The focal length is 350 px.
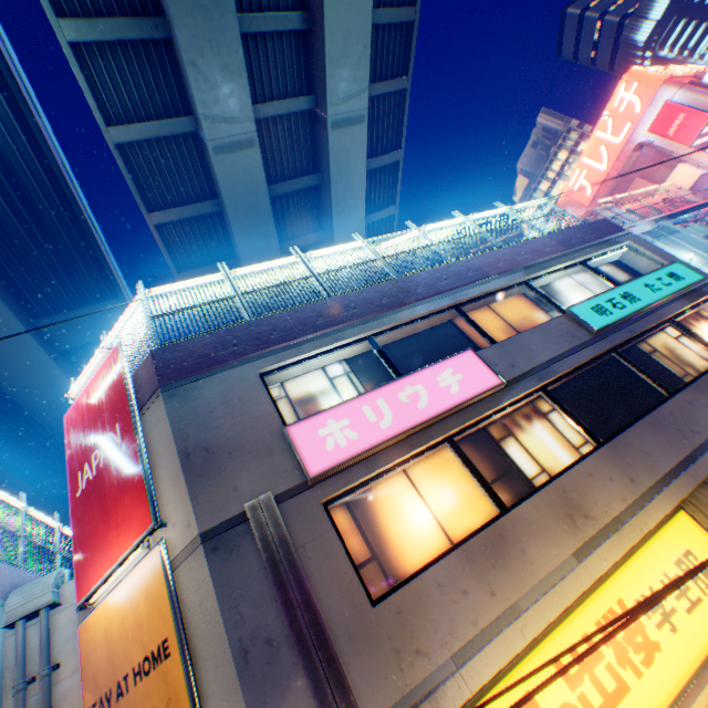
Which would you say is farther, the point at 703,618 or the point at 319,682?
the point at 703,618

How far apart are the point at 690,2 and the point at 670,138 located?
6351 cm

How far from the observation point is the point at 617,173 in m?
38.5

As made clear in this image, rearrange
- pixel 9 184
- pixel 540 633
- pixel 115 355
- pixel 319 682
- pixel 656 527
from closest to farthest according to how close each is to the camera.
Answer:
1. pixel 319 682
2. pixel 540 633
3. pixel 656 527
4. pixel 115 355
5. pixel 9 184

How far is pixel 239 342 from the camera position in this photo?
25.7ft

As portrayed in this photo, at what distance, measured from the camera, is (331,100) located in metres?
15.5

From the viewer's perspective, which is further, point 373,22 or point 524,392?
point 373,22

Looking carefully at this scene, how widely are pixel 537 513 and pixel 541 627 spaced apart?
1.60 metres

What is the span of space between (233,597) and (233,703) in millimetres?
1064

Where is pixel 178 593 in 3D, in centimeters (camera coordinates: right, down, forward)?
(-261, 356, 526)

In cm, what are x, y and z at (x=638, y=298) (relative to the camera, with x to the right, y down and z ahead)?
(824, -162, 1024)

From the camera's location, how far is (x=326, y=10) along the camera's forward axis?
13242mm

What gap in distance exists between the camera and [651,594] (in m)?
3.02

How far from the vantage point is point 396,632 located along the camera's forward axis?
15.6 feet

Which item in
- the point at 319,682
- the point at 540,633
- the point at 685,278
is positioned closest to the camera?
the point at 319,682

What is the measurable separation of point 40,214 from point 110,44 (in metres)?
7.67

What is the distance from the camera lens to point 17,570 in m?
10.2

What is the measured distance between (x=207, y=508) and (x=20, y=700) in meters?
7.92

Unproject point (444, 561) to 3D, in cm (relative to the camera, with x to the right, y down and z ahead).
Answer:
(137, 314, 536)

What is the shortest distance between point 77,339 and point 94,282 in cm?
361

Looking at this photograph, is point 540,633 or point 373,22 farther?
point 373,22

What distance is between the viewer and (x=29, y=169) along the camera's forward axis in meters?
14.4

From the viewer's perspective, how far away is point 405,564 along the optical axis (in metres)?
5.84
